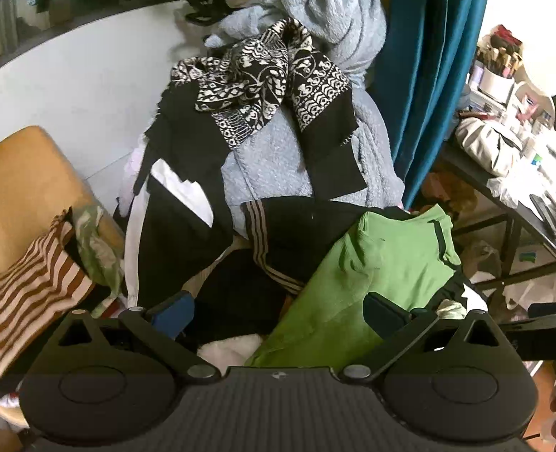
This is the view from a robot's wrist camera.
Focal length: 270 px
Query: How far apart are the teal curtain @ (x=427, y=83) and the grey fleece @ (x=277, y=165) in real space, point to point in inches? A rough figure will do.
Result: 13 in
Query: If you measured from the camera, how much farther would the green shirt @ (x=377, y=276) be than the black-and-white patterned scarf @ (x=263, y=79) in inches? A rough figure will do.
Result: 3 in
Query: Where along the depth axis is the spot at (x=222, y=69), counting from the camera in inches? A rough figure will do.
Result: 14 in
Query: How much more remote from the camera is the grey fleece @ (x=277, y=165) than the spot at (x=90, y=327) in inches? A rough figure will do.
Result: 13 in
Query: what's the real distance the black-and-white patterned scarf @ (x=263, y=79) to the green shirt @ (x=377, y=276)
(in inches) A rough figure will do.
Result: 13 in
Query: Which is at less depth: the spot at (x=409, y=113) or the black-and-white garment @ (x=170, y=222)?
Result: the black-and-white garment @ (x=170, y=222)
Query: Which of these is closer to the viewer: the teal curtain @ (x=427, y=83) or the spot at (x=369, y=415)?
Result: the spot at (x=369, y=415)
